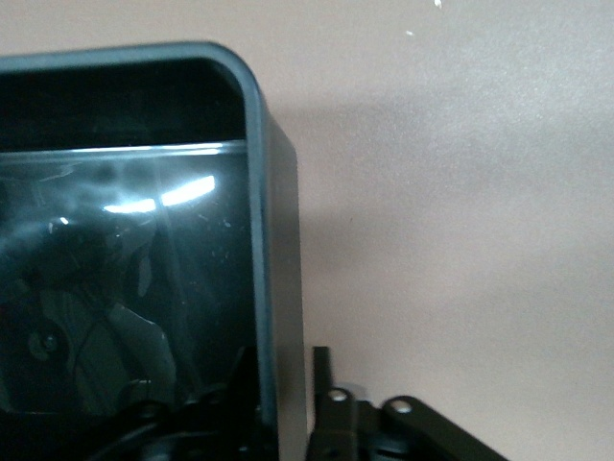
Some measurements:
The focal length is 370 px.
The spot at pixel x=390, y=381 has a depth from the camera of 19 centimetres.
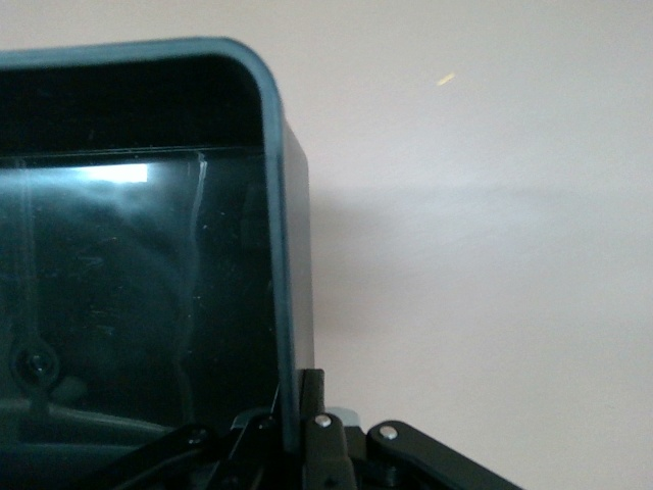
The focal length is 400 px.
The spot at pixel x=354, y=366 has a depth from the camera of 35 centimetres.
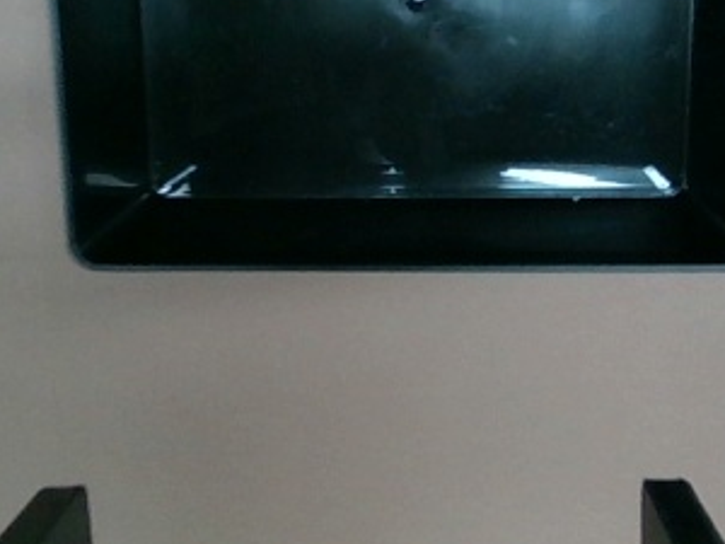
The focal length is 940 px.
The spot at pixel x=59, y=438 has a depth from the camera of 59 centimetres.
